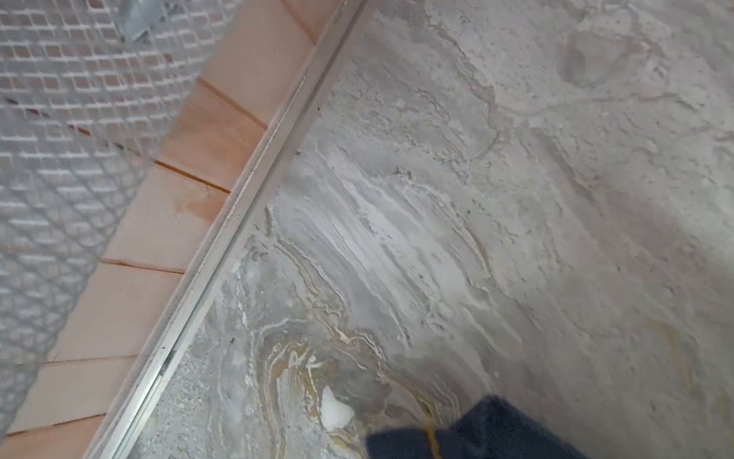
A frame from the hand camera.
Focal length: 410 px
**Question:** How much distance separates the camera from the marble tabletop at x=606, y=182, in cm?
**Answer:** About 18.7 centimeters.

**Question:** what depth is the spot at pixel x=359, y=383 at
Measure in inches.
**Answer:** I'd say 8.6 inches.

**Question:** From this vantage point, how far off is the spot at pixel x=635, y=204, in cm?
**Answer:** The camera is 18.0 centimeters from the spot at pixel x=635, y=204.

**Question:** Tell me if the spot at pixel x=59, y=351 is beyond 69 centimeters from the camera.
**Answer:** No.

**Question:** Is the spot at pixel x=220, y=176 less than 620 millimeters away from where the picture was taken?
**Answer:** Yes.

